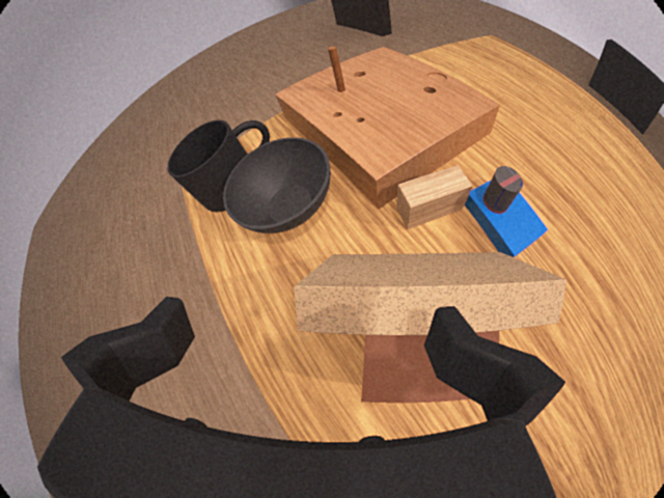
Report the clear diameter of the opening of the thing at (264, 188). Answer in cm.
10
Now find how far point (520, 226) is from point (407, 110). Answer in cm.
16
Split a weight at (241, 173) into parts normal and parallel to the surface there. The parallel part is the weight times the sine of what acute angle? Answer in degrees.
76
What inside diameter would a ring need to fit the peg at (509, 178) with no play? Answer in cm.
3
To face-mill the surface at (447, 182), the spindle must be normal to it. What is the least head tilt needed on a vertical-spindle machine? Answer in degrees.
0
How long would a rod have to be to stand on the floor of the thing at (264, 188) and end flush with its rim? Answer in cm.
5
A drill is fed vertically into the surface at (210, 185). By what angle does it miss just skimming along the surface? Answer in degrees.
0
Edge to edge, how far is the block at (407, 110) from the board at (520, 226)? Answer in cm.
5
